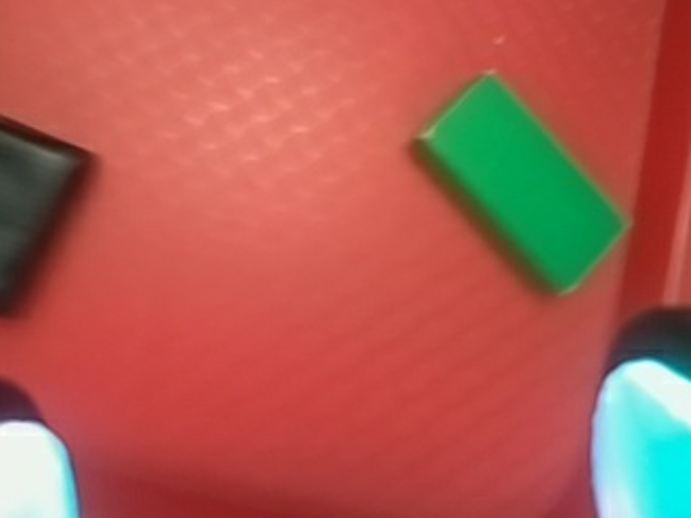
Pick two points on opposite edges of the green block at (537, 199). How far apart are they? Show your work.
Physical size ≈ 6.6 cm
Opposite edges: (451, 107), (597, 263)
Apparent size = sqrt((597 - 451)^2 + (263 - 107)^2) = 214 px
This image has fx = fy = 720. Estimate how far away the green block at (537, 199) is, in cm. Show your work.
Distance = focal length * physical size / apparent size = 720 * 6.6 / 214 = 22.2 cm
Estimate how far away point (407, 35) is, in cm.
23.1
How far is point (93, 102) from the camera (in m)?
0.212
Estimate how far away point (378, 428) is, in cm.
21.4
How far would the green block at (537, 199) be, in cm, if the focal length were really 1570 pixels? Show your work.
Distance = focal length * physical size / apparent size = 1570 * 6.6 / 214 = 48.4 cm
